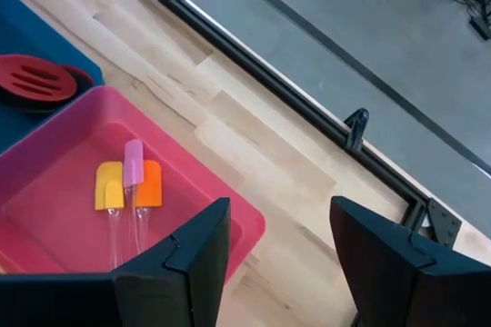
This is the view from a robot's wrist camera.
**Tell me the gap between the fingertips and the red slotted spoon. I need it in cm. Number only.**
39.2

**Which direction, left or right, aligns the end effector with the pink tray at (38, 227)?**
left

**Question for the scene: gripper goes 40cm ahead in its facing direction — is the pink tray still beyond it?**
No.

